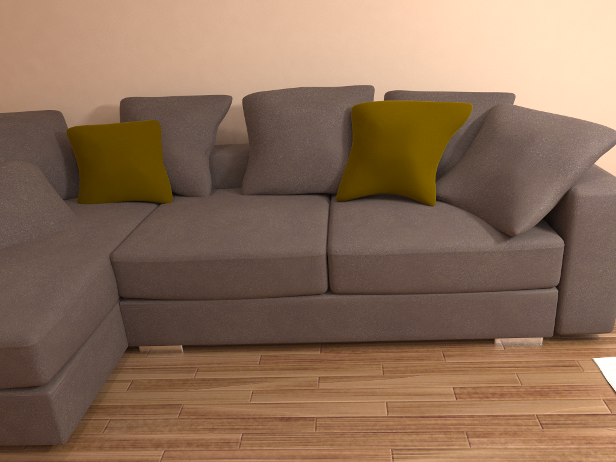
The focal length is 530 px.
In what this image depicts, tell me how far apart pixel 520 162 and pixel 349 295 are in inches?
37.8

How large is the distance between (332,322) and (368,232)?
0.45 metres

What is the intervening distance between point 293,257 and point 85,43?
7.32 feet

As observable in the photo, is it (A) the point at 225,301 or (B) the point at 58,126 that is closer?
(A) the point at 225,301

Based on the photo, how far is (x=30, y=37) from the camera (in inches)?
137

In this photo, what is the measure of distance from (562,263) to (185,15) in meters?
2.63

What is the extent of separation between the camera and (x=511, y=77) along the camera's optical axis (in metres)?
3.40

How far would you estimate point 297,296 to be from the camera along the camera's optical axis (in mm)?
2461

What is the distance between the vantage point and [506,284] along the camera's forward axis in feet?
7.72

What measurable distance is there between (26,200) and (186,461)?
1.51 meters

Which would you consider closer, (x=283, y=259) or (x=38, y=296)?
(x=38, y=296)

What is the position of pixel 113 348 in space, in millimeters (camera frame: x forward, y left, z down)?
(2455, 893, 541)

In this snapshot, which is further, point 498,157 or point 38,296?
point 498,157

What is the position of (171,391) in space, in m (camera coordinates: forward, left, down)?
(2.36, 0.60, 0.71)

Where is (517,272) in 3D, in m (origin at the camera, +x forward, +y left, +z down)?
(2.33, -0.91, 0.18)

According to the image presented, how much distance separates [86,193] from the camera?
306 cm

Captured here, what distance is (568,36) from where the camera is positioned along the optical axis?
3294 mm

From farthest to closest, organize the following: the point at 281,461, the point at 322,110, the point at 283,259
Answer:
the point at 322,110
the point at 283,259
the point at 281,461

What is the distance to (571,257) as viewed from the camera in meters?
2.30

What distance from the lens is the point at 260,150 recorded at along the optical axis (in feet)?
9.95

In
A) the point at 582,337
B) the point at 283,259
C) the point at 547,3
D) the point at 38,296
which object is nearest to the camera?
the point at 38,296

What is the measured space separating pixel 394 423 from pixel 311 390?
39 centimetres

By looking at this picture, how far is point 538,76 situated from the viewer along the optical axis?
3.39m
